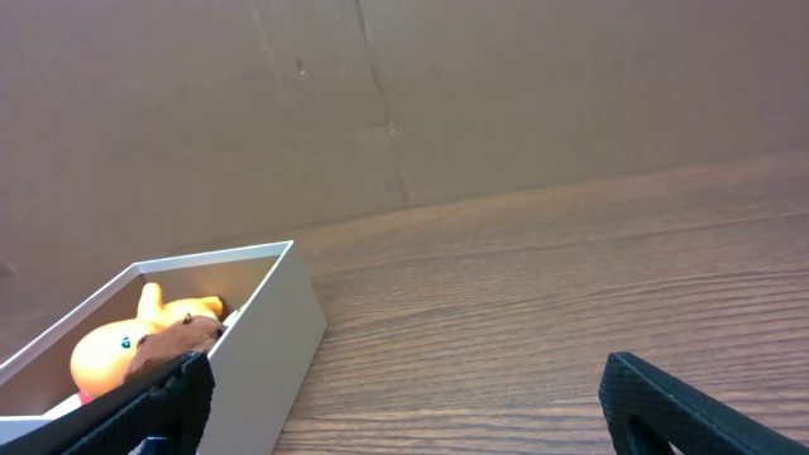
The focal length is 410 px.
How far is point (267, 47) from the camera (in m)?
0.554
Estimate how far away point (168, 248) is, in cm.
72.5
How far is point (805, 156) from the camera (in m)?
0.506
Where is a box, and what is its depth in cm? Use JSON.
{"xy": [262, 354], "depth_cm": 30.5}
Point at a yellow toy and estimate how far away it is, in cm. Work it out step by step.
Location: (105, 349)
Endpoints: (73, 374), (186, 298)
Apparent size = sqrt((186 - 73)**2 + (374 - 298)**2) = 136 px
Actual size ~ 11.0 cm
Distance from the camera = focal length * actual size / apparent size = 410 * 11.0 / 136 = 33.2 cm
